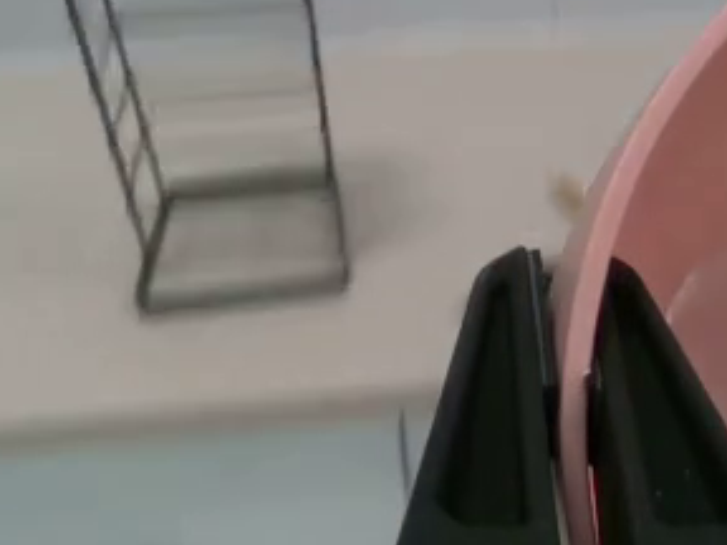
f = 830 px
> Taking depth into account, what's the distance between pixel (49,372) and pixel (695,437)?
about 40.5 centimeters
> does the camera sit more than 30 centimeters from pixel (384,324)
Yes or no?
yes
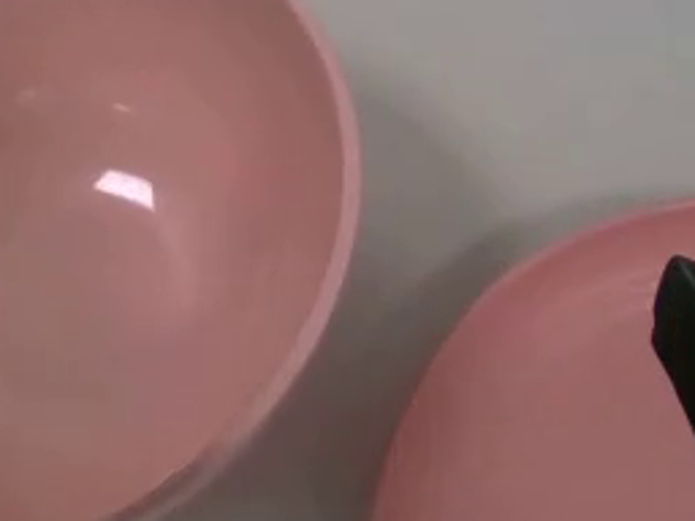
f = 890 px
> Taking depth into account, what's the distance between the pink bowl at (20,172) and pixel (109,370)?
about 6.1 centimeters
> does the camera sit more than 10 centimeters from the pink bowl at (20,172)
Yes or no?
yes
